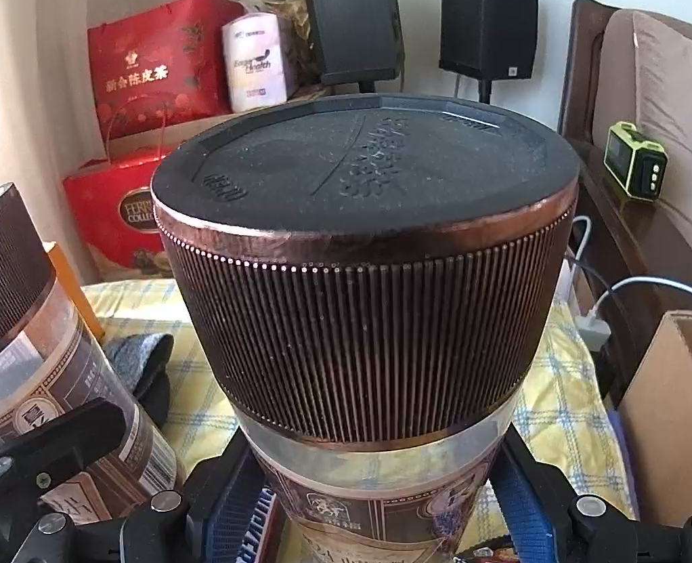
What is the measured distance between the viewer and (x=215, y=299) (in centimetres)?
4.7

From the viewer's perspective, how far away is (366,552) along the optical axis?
8.3 cm

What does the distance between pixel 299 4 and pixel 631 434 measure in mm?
851

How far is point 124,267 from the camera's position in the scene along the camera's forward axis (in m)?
0.66

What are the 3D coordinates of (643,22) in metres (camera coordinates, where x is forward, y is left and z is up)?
(0.539, -0.562, 0.527)

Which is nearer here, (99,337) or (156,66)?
(99,337)

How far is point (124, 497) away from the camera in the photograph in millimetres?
133

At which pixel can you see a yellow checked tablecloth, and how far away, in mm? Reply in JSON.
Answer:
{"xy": [565, 404], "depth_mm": 225}

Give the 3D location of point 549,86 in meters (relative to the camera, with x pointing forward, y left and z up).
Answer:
(0.826, -0.470, 0.474)

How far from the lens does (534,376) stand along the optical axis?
246mm

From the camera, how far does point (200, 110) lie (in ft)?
1.97

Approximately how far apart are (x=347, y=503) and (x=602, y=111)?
3.109 feet

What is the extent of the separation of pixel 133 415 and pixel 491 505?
0.18 metres

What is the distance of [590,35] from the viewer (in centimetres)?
69.9

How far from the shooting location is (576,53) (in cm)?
73.3

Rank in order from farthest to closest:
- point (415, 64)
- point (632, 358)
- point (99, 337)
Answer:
1. point (415, 64)
2. point (632, 358)
3. point (99, 337)

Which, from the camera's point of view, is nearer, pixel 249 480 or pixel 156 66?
pixel 249 480

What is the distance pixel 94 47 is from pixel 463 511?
776mm
